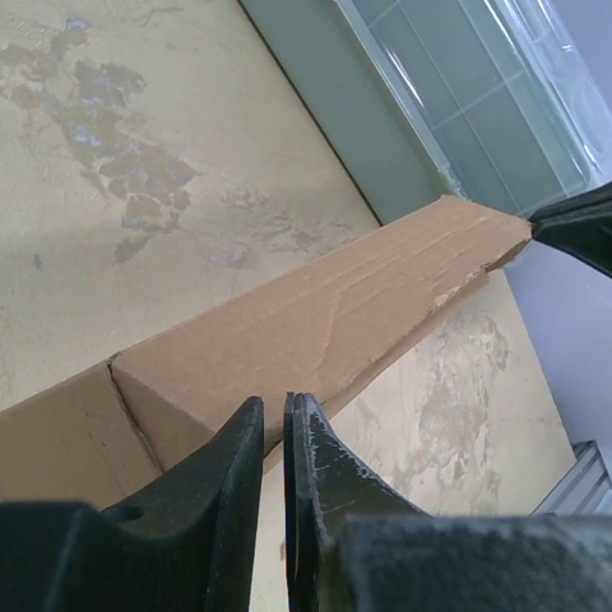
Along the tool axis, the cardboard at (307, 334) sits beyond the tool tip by 4.2 centimeters.
